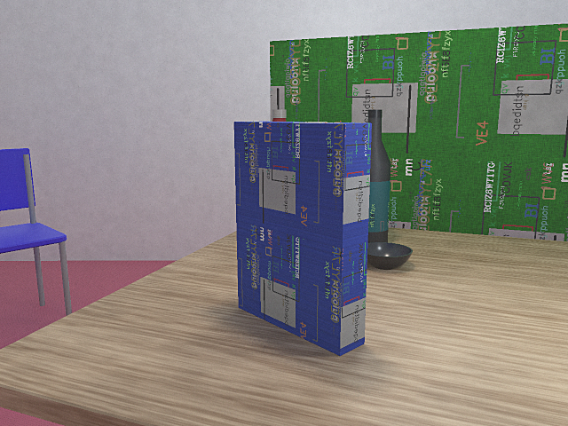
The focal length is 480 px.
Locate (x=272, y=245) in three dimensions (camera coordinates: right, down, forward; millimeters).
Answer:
(-15, 44, 659)

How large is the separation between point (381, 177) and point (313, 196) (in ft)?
1.549

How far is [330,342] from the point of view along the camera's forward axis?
0.601m

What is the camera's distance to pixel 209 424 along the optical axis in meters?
0.464

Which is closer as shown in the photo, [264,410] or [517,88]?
[264,410]

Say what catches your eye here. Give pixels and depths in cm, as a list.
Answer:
- box (304, 227): 60.7 cm
- bowl (387, 251): 97.7 cm

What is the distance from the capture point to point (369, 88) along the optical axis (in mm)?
1300

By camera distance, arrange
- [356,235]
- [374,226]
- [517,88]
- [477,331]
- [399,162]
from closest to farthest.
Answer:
[356,235]
[477,331]
[374,226]
[517,88]
[399,162]

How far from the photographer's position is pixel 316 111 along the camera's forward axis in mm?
1365

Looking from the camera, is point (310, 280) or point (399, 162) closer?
point (310, 280)

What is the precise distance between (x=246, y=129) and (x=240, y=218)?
131mm

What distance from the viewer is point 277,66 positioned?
1.380 m

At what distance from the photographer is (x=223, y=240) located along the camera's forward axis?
1.132m

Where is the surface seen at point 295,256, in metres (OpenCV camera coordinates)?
(0.016, 0.056, 0.627)

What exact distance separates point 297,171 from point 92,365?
1.115ft

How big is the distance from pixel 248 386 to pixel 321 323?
0.422 ft

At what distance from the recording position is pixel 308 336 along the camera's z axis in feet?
2.070

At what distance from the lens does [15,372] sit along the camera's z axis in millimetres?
560
